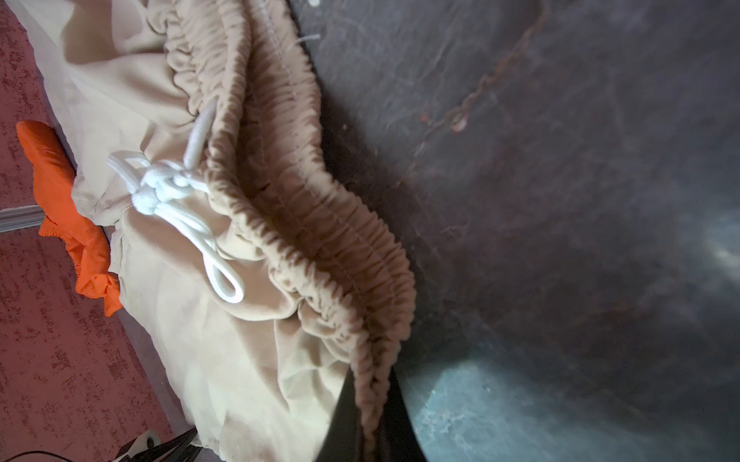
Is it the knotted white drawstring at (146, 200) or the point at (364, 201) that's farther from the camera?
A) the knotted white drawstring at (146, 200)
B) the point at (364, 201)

A

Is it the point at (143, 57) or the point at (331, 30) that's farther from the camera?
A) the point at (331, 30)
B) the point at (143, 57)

B

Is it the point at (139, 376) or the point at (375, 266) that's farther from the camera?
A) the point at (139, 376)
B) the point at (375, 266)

A

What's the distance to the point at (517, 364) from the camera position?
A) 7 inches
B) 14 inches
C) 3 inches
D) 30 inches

C

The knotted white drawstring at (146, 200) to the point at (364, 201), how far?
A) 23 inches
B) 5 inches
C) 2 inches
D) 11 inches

B

